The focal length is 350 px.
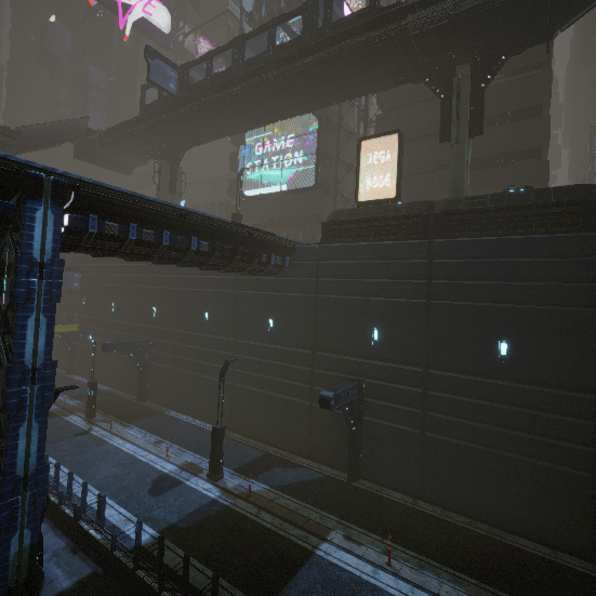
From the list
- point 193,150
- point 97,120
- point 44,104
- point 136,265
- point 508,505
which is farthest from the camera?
point 44,104

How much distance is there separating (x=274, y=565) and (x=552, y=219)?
16.5 meters

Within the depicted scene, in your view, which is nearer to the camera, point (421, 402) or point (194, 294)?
point (421, 402)

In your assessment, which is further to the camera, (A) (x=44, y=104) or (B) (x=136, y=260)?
(A) (x=44, y=104)

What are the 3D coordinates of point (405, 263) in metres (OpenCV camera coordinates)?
(5.13, -1.69, 16.70)

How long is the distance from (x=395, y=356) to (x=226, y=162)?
37304mm

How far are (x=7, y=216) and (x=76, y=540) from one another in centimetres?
1097

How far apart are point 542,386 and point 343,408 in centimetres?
804

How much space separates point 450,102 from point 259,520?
2274 cm

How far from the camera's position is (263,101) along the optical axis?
2494 centimetres

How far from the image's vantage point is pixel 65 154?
67173mm

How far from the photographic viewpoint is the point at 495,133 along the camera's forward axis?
24.1 meters

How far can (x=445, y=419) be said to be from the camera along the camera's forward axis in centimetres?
1564

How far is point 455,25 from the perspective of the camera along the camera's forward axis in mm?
17305

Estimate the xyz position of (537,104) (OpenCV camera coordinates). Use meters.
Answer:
(16.57, -13.48, 23.90)

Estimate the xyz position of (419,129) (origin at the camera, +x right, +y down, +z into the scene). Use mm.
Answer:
(9562, -13394, 27116)

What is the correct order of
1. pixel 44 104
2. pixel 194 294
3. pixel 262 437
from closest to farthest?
pixel 262 437 < pixel 194 294 < pixel 44 104

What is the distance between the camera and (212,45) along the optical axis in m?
47.7

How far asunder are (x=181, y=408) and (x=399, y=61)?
88.8ft

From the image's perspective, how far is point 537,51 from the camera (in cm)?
2290

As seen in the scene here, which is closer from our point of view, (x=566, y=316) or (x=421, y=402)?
(x=566, y=316)

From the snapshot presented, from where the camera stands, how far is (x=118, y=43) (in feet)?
199

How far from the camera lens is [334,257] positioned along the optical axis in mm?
18774
